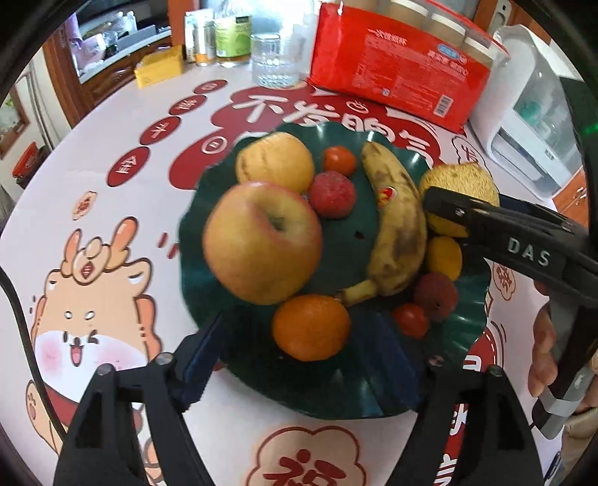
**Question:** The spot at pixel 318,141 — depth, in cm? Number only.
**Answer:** 19.0

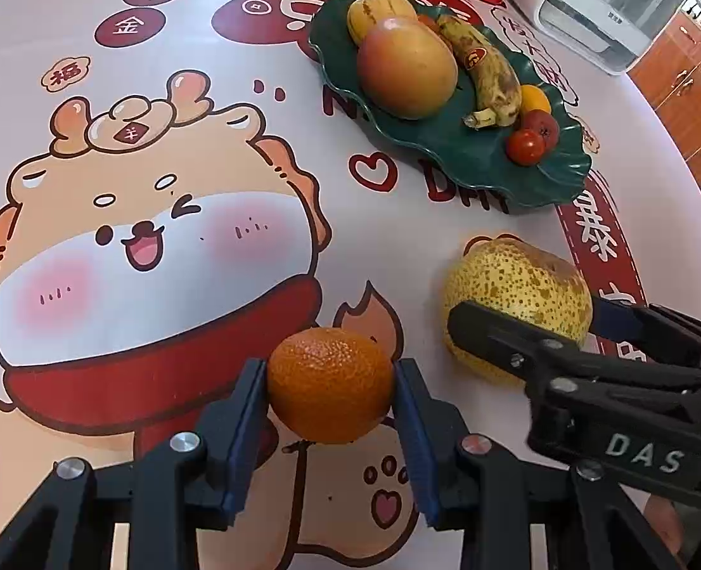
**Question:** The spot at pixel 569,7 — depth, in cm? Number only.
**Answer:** 39.9

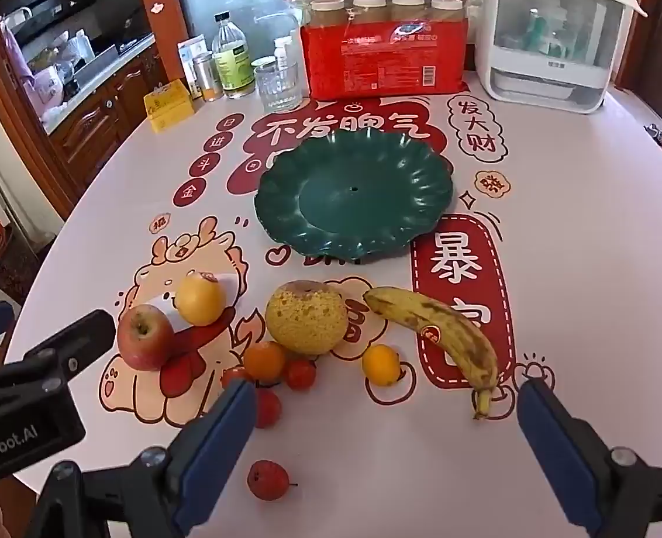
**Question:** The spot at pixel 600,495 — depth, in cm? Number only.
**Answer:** 5.1

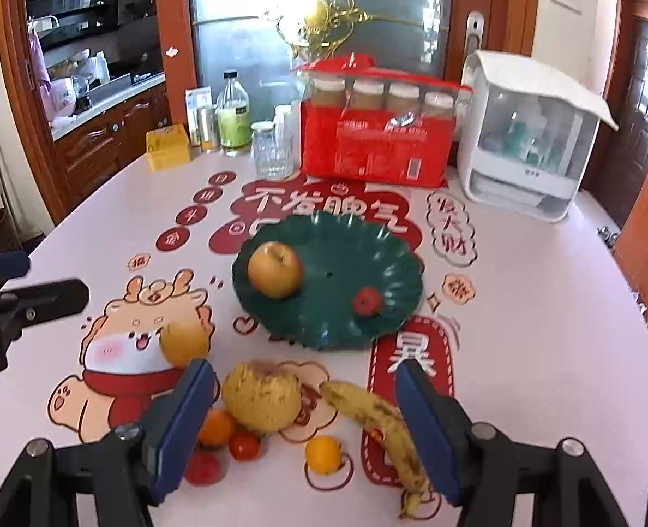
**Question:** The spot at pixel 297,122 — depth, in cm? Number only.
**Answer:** 63.7

